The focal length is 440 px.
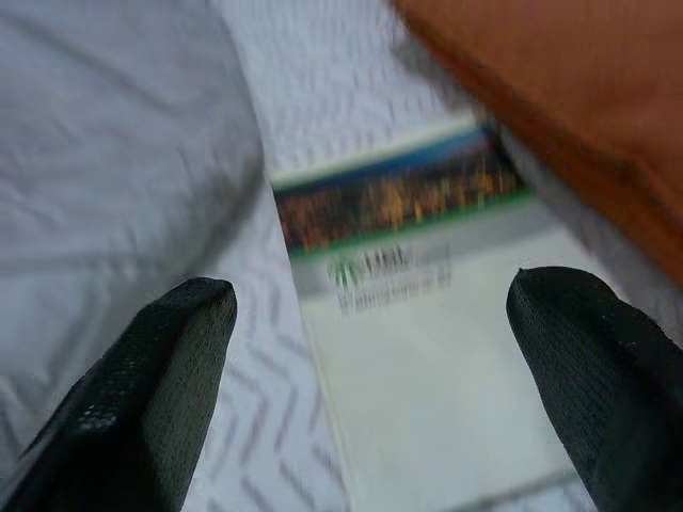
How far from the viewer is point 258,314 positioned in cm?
29.3

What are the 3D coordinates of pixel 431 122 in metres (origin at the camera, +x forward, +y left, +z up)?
(0.389, -0.077, 0.121)

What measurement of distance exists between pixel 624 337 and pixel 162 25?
575 mm

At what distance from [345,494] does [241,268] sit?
164 millimetres

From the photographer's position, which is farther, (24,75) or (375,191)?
(24,75)

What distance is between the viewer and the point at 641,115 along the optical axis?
0.817 ft

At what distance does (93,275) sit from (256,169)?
0.143 meters

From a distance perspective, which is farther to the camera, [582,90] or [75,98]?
[75,98]

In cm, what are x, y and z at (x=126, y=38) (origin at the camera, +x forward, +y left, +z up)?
(48.9, 25.0, 24.9)

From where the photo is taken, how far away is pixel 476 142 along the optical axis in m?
0.365

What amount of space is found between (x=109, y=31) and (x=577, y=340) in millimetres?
599

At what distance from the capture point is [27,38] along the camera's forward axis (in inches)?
20.03

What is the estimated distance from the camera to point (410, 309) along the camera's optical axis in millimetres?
285

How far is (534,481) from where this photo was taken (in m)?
0.229

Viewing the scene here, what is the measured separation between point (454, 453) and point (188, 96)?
0.388m

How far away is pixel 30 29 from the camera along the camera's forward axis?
0.519 m

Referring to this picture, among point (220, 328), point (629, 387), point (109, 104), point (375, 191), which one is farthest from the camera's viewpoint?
point (109, 104)

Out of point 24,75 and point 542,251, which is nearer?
point 542,251

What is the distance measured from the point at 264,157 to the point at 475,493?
0.278 metres

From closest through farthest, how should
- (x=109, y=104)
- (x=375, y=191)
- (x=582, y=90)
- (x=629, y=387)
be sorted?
1. (x=629, y=387)
2. (x=582, y=90)
3. (x=375, y=191)
4. (x=109, y=104)

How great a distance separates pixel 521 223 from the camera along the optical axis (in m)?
0.316

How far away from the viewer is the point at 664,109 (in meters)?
0.243

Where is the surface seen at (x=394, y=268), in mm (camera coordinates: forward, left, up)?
(304, -34, -8)
